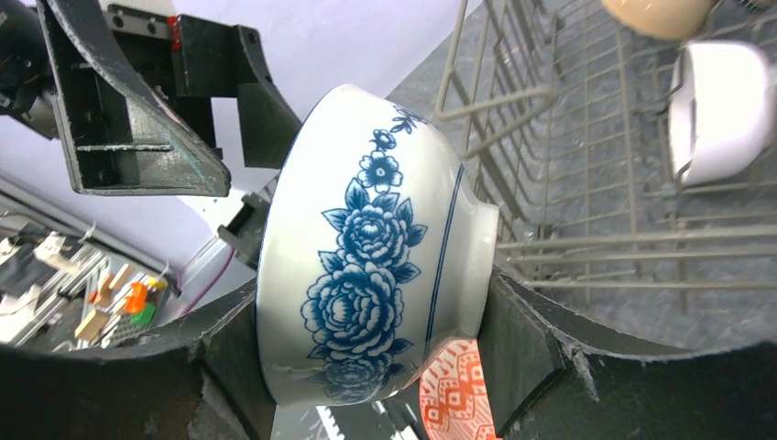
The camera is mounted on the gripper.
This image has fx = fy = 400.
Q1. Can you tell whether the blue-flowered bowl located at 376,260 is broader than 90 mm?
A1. No.

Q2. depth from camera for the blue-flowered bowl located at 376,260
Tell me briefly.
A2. Roughly 100 mm.

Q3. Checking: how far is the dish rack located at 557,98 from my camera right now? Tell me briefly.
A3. Approximately 498 mm.

